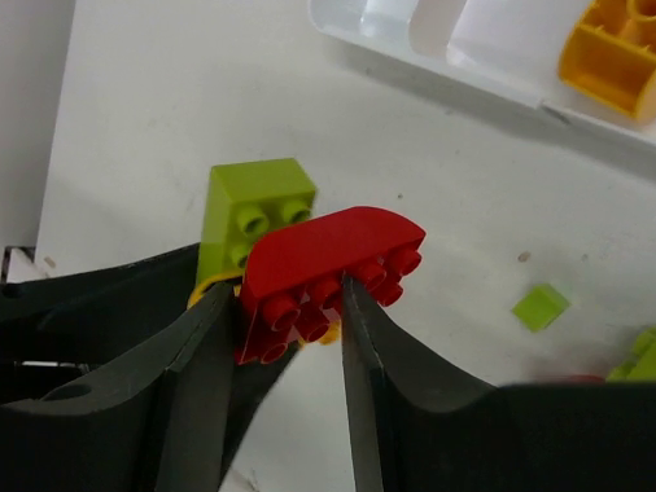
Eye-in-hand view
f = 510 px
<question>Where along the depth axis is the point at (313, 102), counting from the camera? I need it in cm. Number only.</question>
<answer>30.8</answer>
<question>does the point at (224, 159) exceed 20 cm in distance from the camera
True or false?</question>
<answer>True</answer>
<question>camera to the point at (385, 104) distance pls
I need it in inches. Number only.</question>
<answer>10.8</answer>
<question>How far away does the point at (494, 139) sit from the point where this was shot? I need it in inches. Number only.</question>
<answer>9.3</answer>
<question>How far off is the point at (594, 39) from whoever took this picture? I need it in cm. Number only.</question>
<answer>16.8</answer>
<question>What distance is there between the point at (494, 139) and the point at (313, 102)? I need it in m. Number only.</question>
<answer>0.118</answer>
